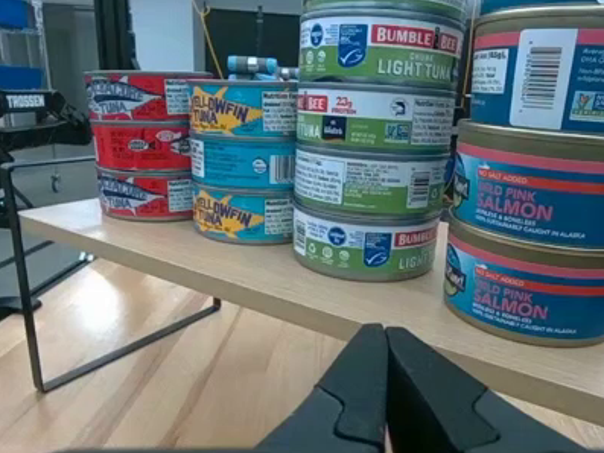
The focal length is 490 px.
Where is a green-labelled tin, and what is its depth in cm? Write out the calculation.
Position in the image: (373, 184)
Endpoints: (295, 178), (442, 186)
Apparent size = √((442 - 295)² + (186 - 178)²) = 147 px
Real size ≈ 7.8 cm
Depth = focal length · real size / apparent size = 490 · 7.8 / 147 = 26.0 cm
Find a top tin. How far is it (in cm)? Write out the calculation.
Position in the image: (241, 108)
Endpoints: (244, 81), (244, 136)
Apparent size = 136 - 81 = 55 px
Real size ≈ 3.0 cm
Depth = focal length · real size / apparent size = 490 · 3.0 / 55 = 26.7 cm
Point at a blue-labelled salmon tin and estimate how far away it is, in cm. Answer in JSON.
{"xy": [583, 69], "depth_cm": 16.5}
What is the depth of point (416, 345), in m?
0.095
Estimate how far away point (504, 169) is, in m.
0.187
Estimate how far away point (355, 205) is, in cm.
24.3
